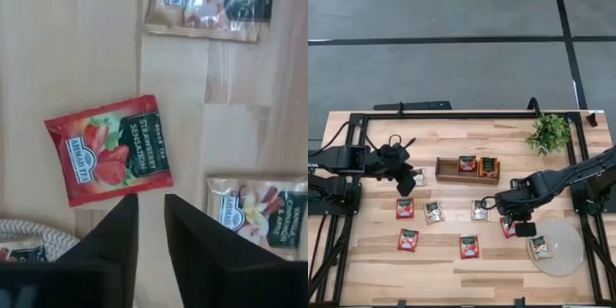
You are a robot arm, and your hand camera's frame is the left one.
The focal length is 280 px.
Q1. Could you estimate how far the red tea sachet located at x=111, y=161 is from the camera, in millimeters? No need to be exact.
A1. 191 millimetres

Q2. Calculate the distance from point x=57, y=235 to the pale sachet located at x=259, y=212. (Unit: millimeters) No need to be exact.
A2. 146 millimetres

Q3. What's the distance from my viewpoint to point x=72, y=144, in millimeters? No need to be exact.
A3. 187 millimetres

